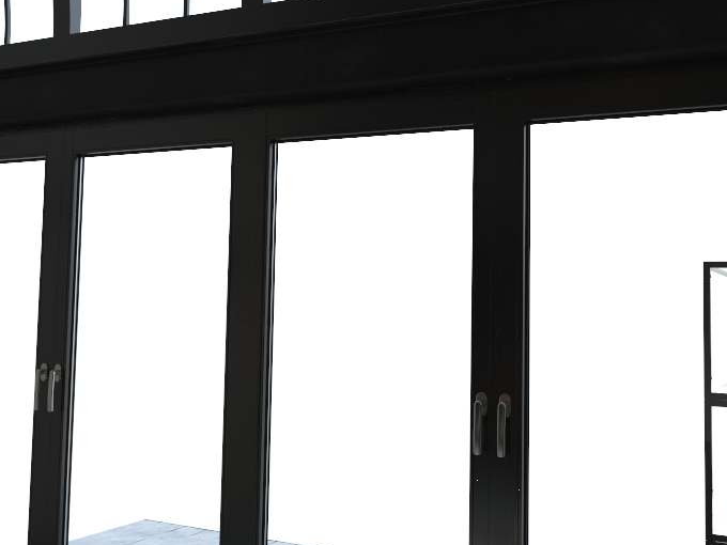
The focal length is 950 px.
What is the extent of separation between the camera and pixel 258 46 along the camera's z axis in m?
3.65

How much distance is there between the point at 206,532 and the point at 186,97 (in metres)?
3.84

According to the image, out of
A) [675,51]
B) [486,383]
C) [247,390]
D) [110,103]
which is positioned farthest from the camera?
[110,103]

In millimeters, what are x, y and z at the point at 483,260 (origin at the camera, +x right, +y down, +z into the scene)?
(409, -44, 3265)

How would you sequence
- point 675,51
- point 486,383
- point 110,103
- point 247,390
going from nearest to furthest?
point 675,51
point 486,383
point 247,390
point 110,103

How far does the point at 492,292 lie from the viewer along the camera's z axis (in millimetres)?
3247

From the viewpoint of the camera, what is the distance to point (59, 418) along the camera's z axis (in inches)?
160

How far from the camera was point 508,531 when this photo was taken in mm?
3190

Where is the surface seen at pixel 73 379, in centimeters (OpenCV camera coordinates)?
(-127, 47, 410)

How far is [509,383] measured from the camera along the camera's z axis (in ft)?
10.5

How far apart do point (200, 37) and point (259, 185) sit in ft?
2.26

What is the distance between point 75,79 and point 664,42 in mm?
2455

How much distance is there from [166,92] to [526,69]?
1.52 metres

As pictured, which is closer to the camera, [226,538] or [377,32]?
[377,32]

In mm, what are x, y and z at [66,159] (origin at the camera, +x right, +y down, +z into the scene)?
(-1317, -501, 4117)

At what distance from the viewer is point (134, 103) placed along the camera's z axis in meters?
3.91

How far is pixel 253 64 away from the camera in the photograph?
366 cm

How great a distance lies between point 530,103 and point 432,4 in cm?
52

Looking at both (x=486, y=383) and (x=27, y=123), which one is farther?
(x=27, y=123)

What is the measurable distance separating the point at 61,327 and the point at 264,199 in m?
1.15

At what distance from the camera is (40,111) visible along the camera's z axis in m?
4.15

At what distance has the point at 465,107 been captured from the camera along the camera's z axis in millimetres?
3316

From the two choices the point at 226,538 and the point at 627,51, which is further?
the point at 226,538
